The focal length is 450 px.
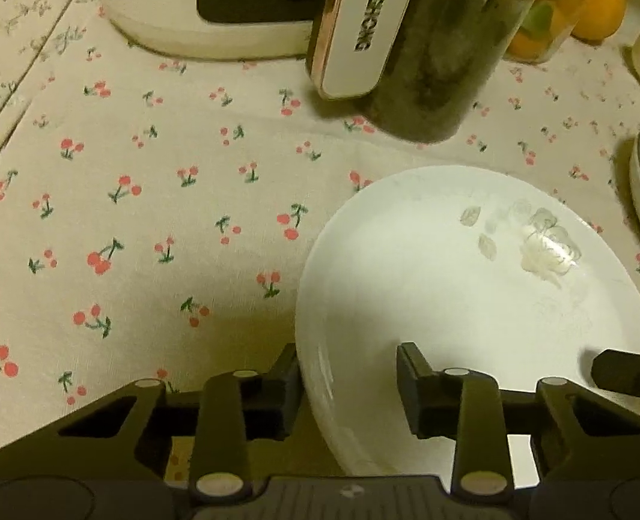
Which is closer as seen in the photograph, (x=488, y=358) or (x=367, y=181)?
(x=488, y=358)

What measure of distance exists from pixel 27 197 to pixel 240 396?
0.165 m

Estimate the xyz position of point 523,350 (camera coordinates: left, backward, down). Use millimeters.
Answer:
(-86, -173, 39)

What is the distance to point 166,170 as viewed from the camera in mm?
200

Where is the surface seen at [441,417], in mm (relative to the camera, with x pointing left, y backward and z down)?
(-28, -97, 37)

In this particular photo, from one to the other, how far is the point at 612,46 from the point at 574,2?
166 mm

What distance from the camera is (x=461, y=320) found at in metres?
0.176

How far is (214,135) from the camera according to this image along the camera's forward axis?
213 millimetres

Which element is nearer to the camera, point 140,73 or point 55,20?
point 140,73

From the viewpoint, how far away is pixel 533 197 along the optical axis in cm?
18.8

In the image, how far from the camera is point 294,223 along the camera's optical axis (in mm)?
199

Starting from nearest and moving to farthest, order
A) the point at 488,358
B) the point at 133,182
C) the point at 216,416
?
the point at 216,416, the point at 488,358, the point at 133,182

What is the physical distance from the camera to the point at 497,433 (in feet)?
0.231

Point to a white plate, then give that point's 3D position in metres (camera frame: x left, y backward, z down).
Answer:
(475, 298), at (-0.066, -0.181, 0.017)

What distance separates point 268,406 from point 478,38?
0.174m

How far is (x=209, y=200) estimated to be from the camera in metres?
0.197

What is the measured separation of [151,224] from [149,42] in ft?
0.390

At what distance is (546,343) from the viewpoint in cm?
17.5
